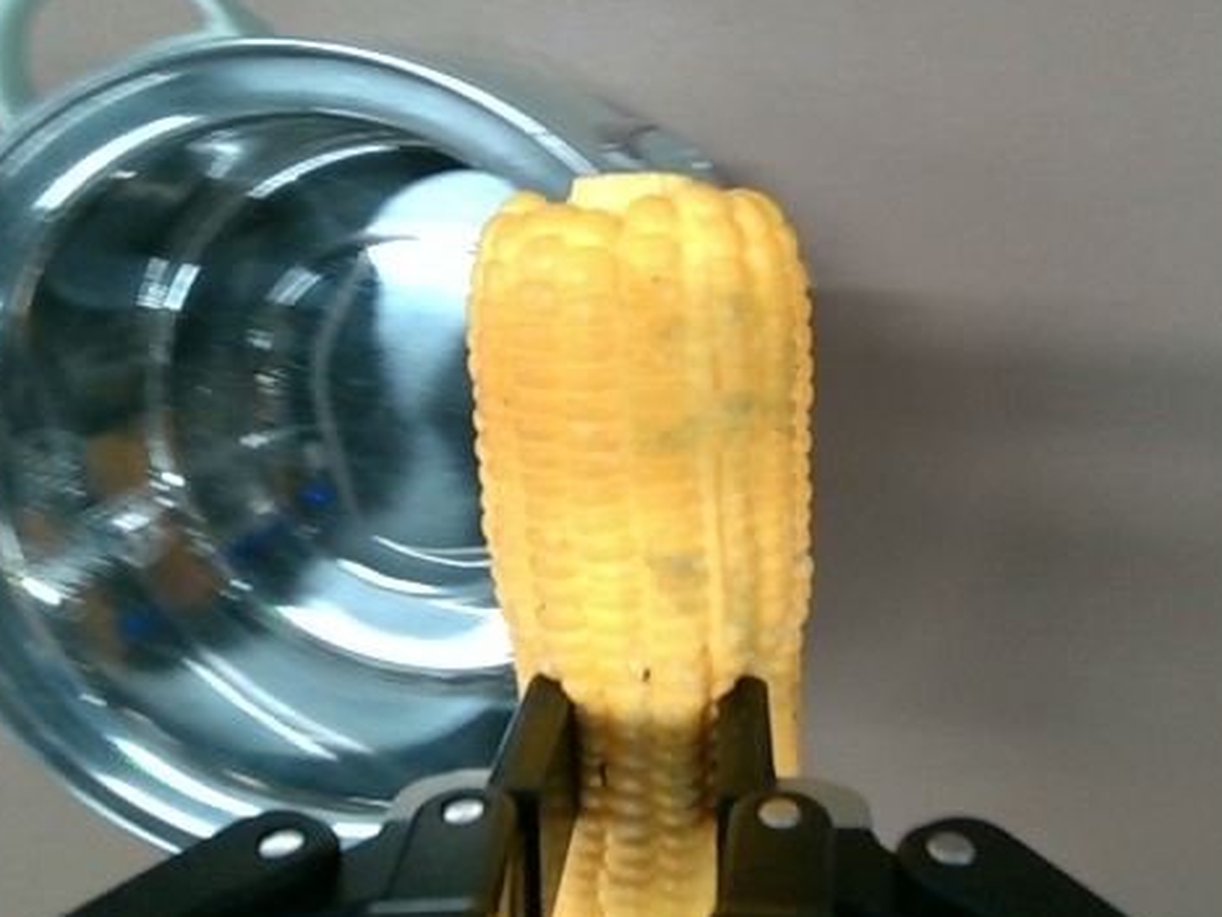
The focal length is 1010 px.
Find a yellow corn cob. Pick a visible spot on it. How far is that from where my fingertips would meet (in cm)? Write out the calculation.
Where the fingertips would meet: at (653, 740), depth: about 16.4 cm
Yellow corn cob: at (641, 474), depth: about 14.1 cm
Ahead = object depth - fingertip depth = 14.1 - 16.4 = -2.3 cm
Right of the fingertips: about 0.0 cm
Down from the fingertips: about -4.6 cm
Total distance = sqrt(ahead^2 + right^2 + down^2) = sqrt((-2.3)^2 + 0.0^2 + (-4.6)^2) = 5.1 cm
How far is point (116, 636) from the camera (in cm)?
30.4
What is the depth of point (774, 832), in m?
0.114
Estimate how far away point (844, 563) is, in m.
0.403
